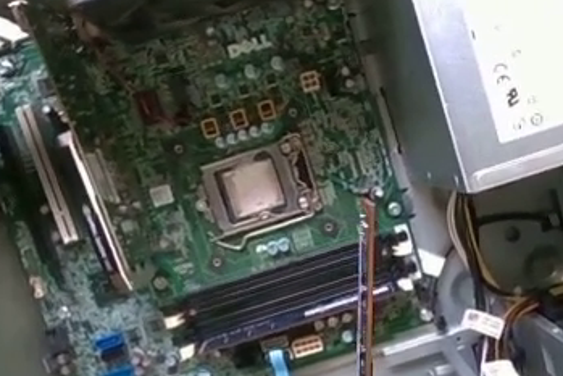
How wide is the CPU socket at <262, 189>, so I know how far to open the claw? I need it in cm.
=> 6.6 cm
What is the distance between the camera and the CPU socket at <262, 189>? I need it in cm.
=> 39.8 cm
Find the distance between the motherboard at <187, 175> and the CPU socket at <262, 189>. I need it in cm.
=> 4.8 cm
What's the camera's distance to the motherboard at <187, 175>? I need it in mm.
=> 401 mm
